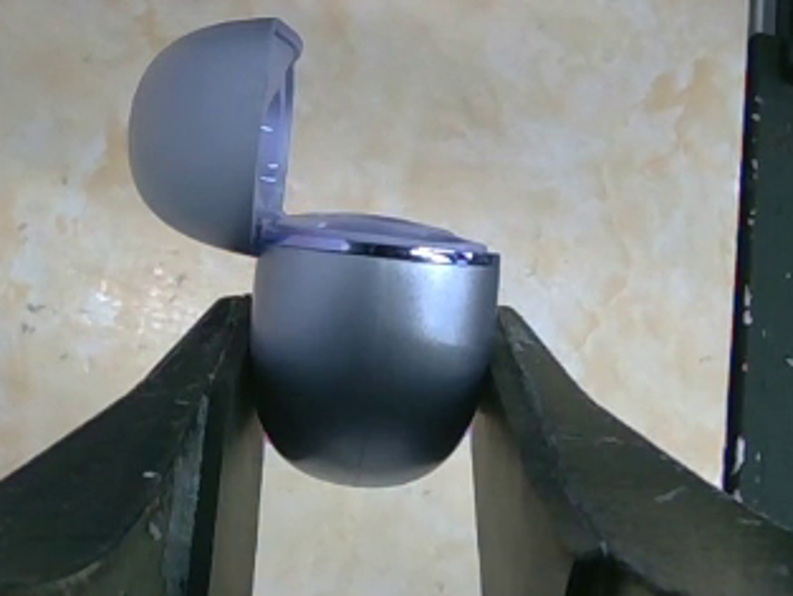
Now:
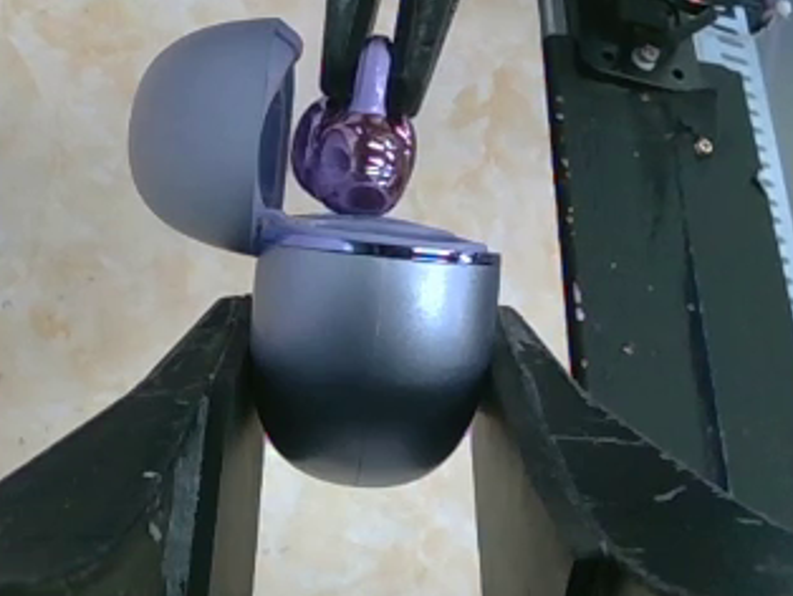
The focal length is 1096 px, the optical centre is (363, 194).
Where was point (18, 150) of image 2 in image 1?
hidden
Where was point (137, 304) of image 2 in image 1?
hidden
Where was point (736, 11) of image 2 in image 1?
out of view
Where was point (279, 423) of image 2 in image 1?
on the gripper
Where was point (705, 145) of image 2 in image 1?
out of view
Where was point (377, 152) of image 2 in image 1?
moved
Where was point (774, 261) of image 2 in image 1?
out of view
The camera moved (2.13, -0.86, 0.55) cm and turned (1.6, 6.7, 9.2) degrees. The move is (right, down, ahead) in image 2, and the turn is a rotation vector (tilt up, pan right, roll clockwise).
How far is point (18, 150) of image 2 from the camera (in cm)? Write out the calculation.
In image 1: hidden, so can't triangulate
Estimated depth ≈ 40.3 cm
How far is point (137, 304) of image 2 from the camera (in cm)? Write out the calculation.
In image 1: hidden, so can't triangulate
Estimated depth ≈ 39.2 cm
